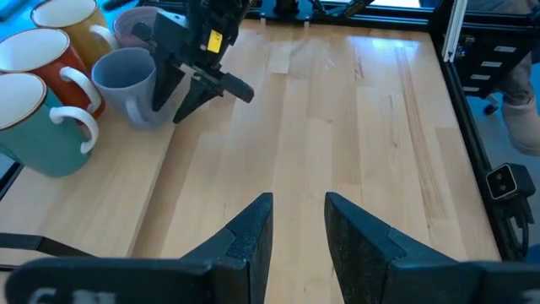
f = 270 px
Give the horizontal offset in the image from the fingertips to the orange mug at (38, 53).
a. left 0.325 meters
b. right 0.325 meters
a
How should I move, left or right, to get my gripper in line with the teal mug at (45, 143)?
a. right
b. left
b
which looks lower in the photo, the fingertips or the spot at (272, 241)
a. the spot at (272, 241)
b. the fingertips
a
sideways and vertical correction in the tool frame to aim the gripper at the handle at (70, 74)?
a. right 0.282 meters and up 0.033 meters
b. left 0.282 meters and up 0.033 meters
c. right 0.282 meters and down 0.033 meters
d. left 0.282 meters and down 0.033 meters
b
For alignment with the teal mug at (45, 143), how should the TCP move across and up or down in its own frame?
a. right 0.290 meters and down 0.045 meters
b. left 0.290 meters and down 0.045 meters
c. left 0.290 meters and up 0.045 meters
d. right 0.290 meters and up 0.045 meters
b
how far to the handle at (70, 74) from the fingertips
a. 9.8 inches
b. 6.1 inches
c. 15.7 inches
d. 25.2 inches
c
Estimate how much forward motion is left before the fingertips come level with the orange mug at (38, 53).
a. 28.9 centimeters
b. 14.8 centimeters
a
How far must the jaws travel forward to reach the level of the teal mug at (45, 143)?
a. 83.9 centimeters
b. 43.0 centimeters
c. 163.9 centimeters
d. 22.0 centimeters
d
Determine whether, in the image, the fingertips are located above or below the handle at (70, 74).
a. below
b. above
a
